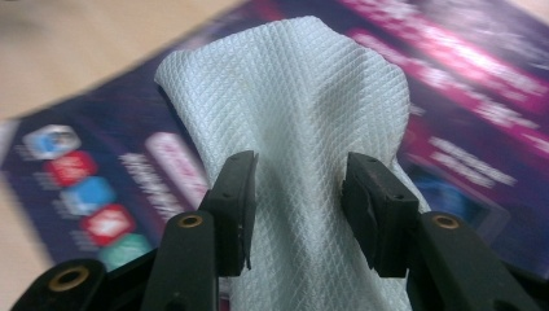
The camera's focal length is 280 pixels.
Query: What's the z-distance of the textured cloth at [291, 83] from the camera? [cm] No need to be exact. Just the number.
Result: 10
Query: What's the z-distance of the book at [466, 64] from the camera? [cm] No need to be exact. Just the number.
Result: 15
Query: What's the z-distance of the spot at [367, 149] from the camera? [cm] No need to be exact. Just the number.
Result: 10
Query: What's the z-distance of the spot at [429, 105] from the camera? [cm] No need to be exact. Just the number.
Result: 13
Query: What's the z-distance of the spot at [263, 132] from the camera? [cm] No need to be exact. Just the number.
Result: 10
Query: What's the z-distance of the spot at [337, 268] from the camera? [cm] No need to be exact. Just the number.
Result: 8
Query: Can you tell me whether the spot at [312, 160] or the spot at [471, 192] is closer to the camera?
Result: spot at [312, 160]
